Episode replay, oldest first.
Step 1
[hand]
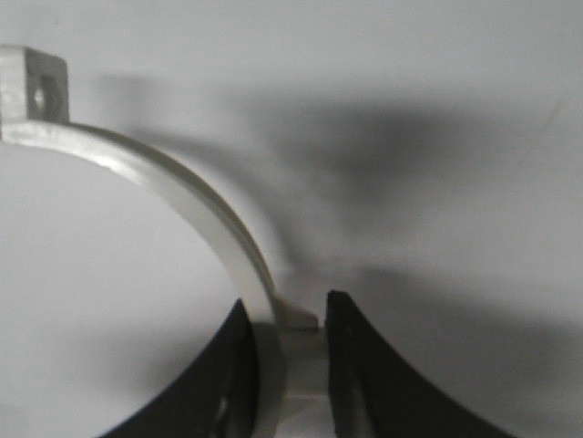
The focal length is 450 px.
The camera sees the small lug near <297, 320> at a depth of 10 centimeters.
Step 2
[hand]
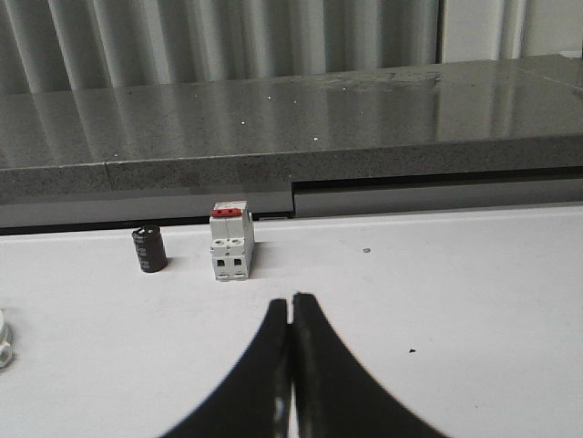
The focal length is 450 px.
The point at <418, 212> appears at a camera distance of 59 centimeters.
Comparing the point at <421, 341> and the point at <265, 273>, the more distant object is the point at <265, 273>.
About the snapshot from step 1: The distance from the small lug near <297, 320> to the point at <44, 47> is 11 centimeters.
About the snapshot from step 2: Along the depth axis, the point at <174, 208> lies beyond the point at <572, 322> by 22 centimeters.
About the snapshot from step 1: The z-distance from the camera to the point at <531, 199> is 15 centimeters.
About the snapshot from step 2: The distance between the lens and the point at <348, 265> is 49 centimeters.
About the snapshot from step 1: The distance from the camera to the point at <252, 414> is 7 centimeters.
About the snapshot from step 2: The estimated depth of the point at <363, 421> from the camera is 6 centimeters.
